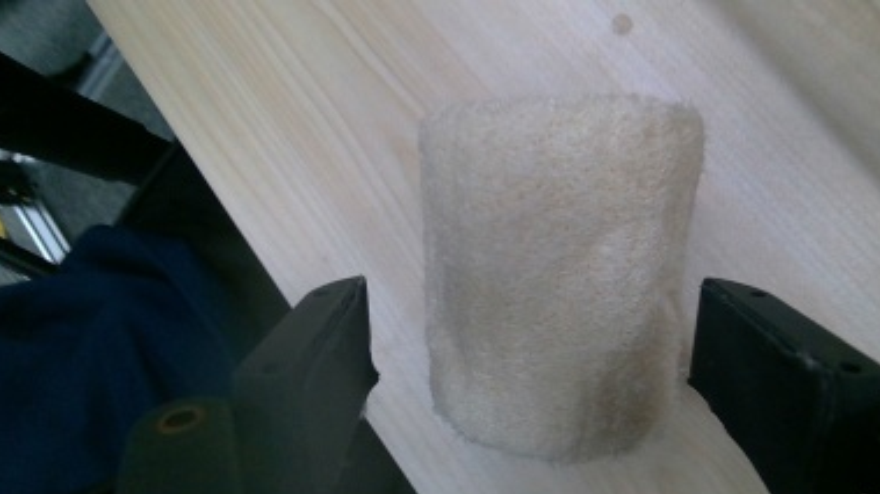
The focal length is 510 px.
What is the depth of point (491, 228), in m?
0.10
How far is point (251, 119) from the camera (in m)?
0.20
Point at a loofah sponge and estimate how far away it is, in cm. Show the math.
Pixel: (560, 284)
Edges: (559, 97), (572, 461)
Apparent size = √((572 - 559)² + (461 - 97)²) = 364 px
Real size ≈ 7.3 cm
Depth = focal length · real size / apparent size = 510 · 7.3 / 364 = 10.2 cm
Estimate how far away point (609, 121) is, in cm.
9.4
